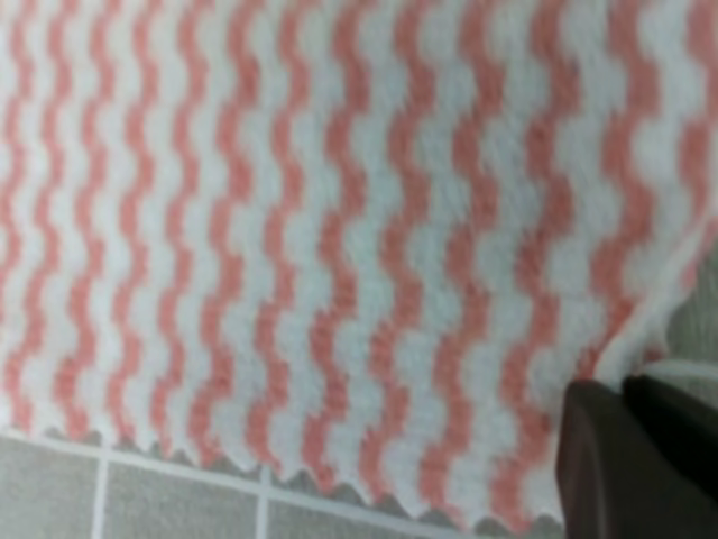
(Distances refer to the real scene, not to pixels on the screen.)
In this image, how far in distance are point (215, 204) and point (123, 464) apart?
70 millimetres

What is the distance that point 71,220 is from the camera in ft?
0.60

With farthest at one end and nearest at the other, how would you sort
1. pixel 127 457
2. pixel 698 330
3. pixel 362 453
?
pixel 127 457 → pixel 362 453 → pixel 698 330

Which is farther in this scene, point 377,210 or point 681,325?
point 377,210

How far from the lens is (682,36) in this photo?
127 millimetres

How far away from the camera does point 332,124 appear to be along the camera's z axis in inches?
6.07

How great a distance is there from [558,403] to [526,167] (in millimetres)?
47

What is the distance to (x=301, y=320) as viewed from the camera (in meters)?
0.15

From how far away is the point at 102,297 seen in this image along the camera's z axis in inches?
6.96

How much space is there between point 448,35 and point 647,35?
1.53 inches

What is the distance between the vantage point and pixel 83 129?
0.18 metres

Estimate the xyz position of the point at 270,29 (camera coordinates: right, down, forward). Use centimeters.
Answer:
(-1.8, -6.1, 16.1)

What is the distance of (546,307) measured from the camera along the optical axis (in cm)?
13.6

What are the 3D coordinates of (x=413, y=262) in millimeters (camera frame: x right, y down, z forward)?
(14, -6, 146)

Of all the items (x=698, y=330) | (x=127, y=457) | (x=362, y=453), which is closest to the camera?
(x=698, y=330)

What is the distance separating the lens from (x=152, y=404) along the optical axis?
0.17 metres

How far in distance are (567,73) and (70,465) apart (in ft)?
0.50

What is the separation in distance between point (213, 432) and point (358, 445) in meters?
0.04

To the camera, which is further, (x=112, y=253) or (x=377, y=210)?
(x=112, y=253)

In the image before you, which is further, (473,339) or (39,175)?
(39,175)

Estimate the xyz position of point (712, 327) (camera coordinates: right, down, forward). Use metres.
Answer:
(0.066, 0.007, 0.124)

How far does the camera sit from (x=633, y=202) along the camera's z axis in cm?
13.0

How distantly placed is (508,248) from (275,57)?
7.1cm
